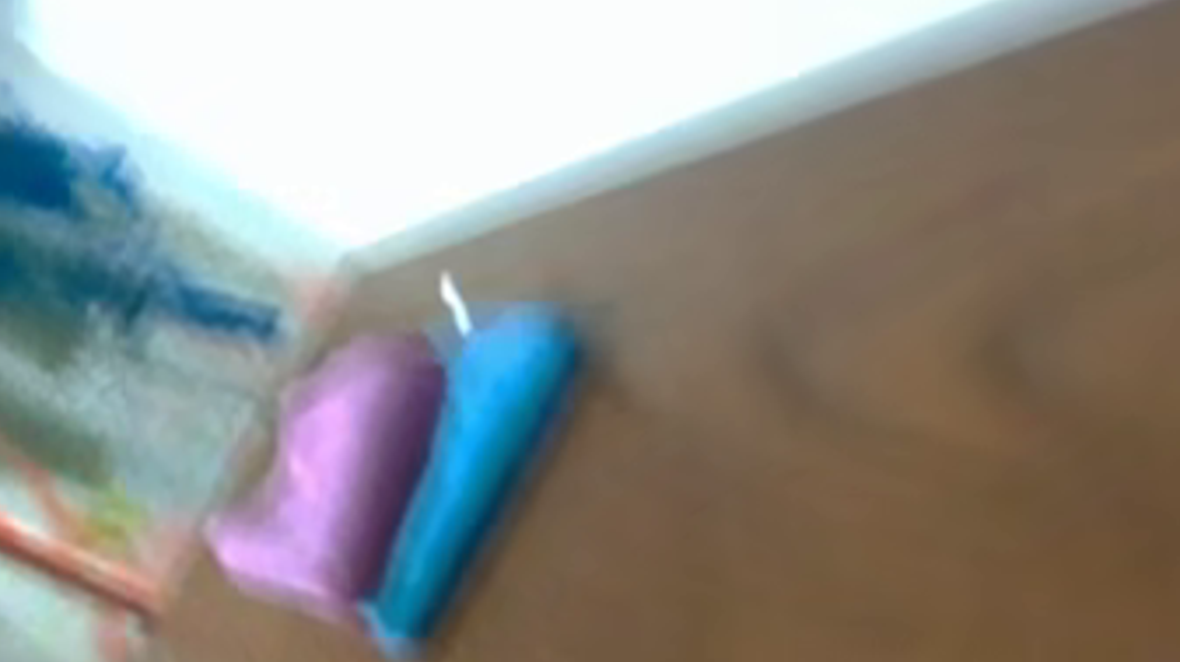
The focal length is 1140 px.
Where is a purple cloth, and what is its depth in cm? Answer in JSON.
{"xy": [306, 541], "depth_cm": 45.1}
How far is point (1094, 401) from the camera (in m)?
0.216
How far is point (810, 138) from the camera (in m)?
0.370
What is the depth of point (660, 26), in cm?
44.9
